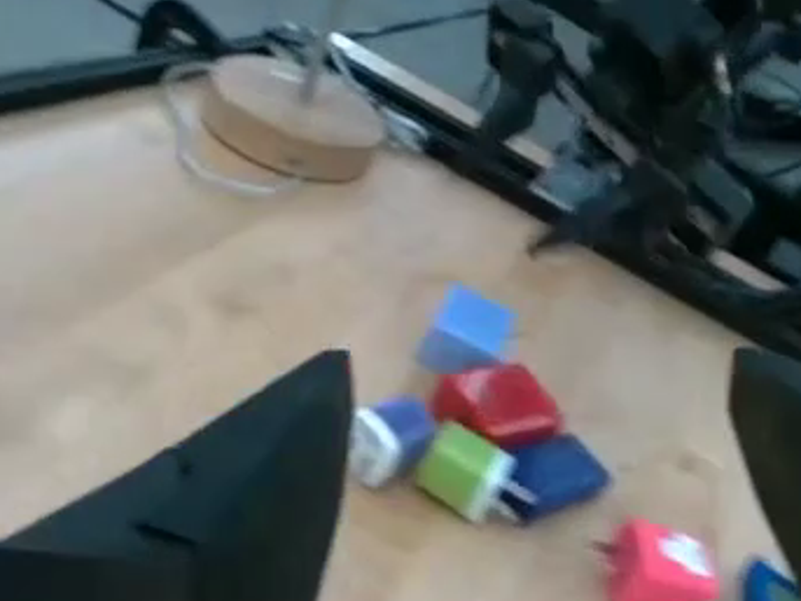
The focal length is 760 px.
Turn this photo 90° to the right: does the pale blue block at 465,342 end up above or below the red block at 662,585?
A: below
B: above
B
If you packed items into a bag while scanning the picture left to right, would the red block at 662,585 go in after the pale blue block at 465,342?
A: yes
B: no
A
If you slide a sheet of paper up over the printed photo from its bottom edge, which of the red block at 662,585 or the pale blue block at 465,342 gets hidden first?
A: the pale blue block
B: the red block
B
